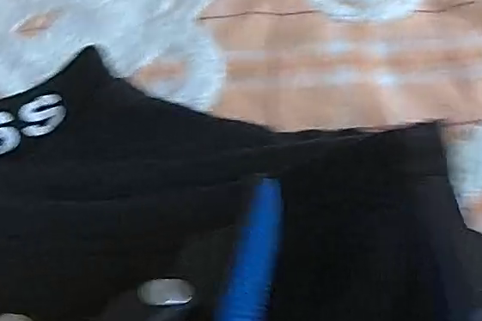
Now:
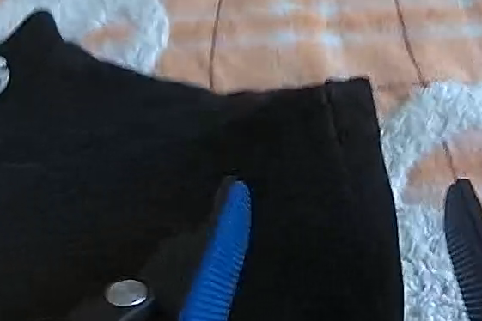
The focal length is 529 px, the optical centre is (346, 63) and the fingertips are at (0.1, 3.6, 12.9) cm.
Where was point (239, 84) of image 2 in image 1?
[299, 123]
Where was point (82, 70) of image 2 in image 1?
[134, 108]
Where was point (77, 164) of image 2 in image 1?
[141, 203]
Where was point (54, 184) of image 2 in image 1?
[117, 223]
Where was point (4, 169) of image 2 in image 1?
[61, 208]
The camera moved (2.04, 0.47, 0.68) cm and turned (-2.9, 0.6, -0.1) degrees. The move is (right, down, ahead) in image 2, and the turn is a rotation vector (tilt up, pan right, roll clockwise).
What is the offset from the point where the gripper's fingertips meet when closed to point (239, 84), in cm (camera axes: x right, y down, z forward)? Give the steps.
In image 1: (299, 123)
Lens distortion: small
Corrected for the turn = (299, 123) rotated by (2.9, -0.6, 0.1) degrees = (294, 96)
Disparity in x = 294 − 239 = 55 px
Pixels from centre = 294 − 346 = -52 px
Depth = (focal length × move right − pixels from centre × move ahead) ÷ disparity = (529 × 2.04 − (-52) × 0.68) ÷ 55 = (1079.16 − (-35.36)) ÷ 55 = 1114.52 ÷ 55 = 20.3 cm
Right of the camera = (x − centre x) × depth ÷ focal length = (239 − 346) × 20.3 ÷ 529 = -4.1 cm
Down from the camera = (y − centre y) × depth ÷ focal length = (84 − 63) × 20.3 ÷ 529 = 0.8 cm
Offset = (right, down, depth) − fingertips = (-4.1, 0.8, 20.3) − (0.1, 3.6, 12.9) = (-4.2, -2.8, 7.4) cm
Between the fingers? no
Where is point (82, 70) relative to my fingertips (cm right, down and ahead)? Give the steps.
In image 1: (134, 108)
Lens distortion: too large to triangulate
Estimated depth ≈ 19.1 cm
Right of the camera ≈ -10.4 cm
Down from the camera ≈ 0.3 cm
Offset = (right, down, depth) − fingertips = (-10.4, 0.3, 19.1) − (0.1, 3.6, 12.9) = (-10.5, -3.3, 6.2) cm
Between the fingers? no
